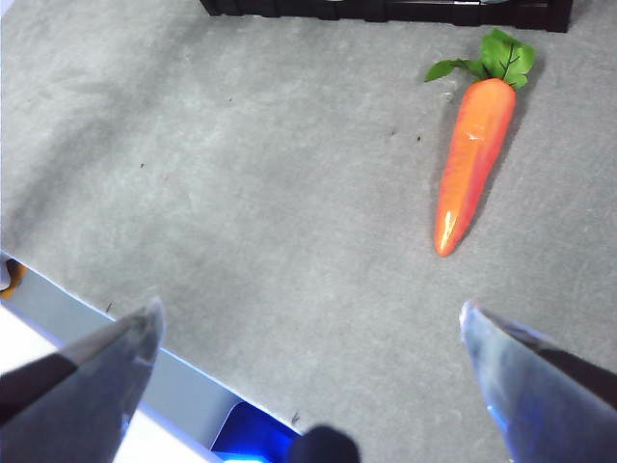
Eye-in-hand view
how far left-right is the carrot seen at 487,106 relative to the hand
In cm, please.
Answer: Looks like 12.8 centimetres right.
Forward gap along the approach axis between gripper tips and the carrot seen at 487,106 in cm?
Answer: That'd be 22.0 centimetres.
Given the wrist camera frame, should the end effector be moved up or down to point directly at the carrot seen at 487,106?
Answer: Go up.
